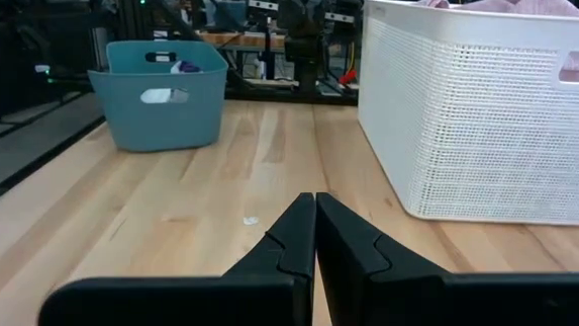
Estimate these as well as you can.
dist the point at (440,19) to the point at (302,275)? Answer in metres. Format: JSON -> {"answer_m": 0.283}
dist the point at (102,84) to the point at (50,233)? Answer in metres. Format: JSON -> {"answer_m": 0.190}
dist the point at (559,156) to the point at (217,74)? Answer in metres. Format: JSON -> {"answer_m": 0.408}
